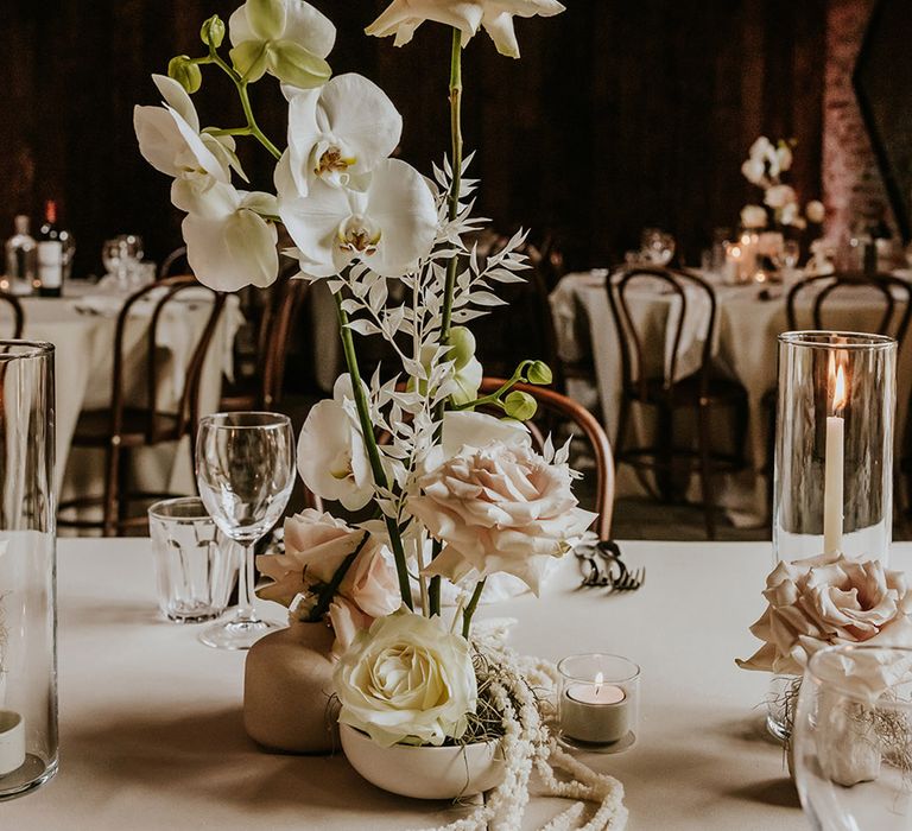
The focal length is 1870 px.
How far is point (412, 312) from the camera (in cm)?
106.4
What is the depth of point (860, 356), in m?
1.198
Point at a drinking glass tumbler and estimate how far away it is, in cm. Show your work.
Position in the image: (190, 560)
Endpoints: (177, 499), (202, 621)
Apparent span = √((202 − 177)² + (621 − 499)²) = 125 px
True span ≈ 9.5 cm
Distance from the camera = focal length × true span / apparent span = 1870 × 9.5 / 125 = 142.1 cm
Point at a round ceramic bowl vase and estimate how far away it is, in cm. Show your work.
Position in the image: (424, 766)
Endpoints: (346, 755), (502, 776)
Apparent span = √((502 − 346)² + (776 − 755)²) = 157 px
True span ≈ 9.1 cm
Distance from the camera = focal length × true span / apparent span = 1870 × 9.1 / 157 = 108.4 cm
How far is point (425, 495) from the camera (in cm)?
104.3
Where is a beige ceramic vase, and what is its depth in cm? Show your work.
Position in the image: (291, 690)
Endpoints: (291, 752), (292, 622)
Apparent span = √((292 − 291)² + (752 − 622)²) = 130 px
True span ≈ 7.9 cm
Distance from the camera = focal length × true span / apparent span = 1870 × 7.9 / 130 = 113.6 cm
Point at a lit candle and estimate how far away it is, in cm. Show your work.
Position in the image: (835, 467)
Endpoints: (830, 552), (840, 365)
Apparent span = √((840 − 830)² + (552 − 365)²) = 187 px
True span ≈ 12.1 cm
Distance from the camera = focal length × true span / apparent span = 1870 × 12.1 / 187 = 121.0 cm
